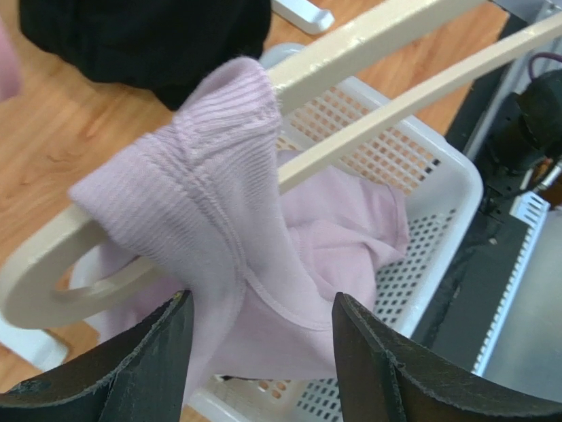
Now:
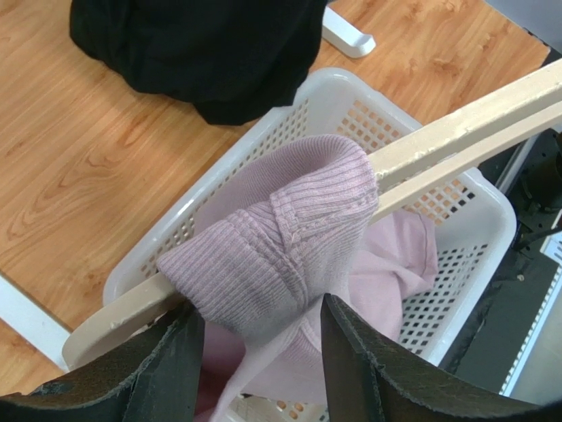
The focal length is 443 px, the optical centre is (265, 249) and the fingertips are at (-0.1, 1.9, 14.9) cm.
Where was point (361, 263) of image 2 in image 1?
[329, 235]
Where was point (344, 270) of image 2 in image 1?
[271, 204]
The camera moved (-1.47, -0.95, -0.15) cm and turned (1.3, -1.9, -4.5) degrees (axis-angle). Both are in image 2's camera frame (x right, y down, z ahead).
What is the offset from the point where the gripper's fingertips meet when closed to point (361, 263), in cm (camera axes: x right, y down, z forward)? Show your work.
Match in image 1: (329, 235)
Lens distortion: small
Without the rotation = (329, 235) rotated by (-1.3, 1.9, 4.5) degrees = (345, 251)
Parallax in x = 345 - 361 = -16 px
Pixels from centre = 345 - 265 = 80 px
Depth = (focal length · move right - pixels from centre · move ahead) / parallax = (443 · (-1.47) - 80 · (-0.15)) / (-16) = (-651.21 - (-12)) / (-16) = -639.21 / (-16) = 40.0 cm
Right of the camera = (x - centre x) · depth / focal length = (361 - 265) · 40.0 / 443 = 8.7 cm
Down from the camera = (y - centre y) · depth / focal length = (263 - 249) · 40.0 / 443 = 1.3 cm
From the fingertips = (right, down, depth) - fingertips = (8.7, 1.3, 40.0) - (-0.1, 1.9, 14.9) = (8.8, -0.6, 25.1) cm
Between the fingers? no
